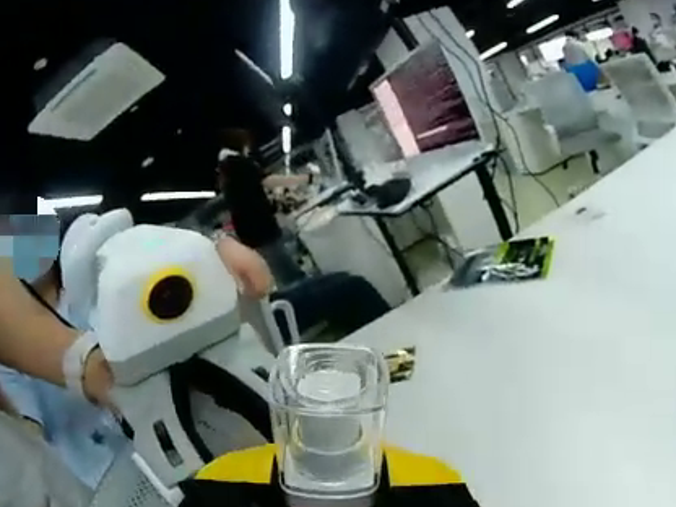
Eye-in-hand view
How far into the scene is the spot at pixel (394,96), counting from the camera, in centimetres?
around 78.1 cm

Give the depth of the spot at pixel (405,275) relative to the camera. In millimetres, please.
around 1687 mm

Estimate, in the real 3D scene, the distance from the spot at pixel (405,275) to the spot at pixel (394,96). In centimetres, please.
around 105.2 cm

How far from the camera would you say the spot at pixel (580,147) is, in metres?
around 1.950 m

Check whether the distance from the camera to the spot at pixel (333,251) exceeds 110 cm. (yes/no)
yes

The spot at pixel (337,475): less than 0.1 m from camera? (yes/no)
yes

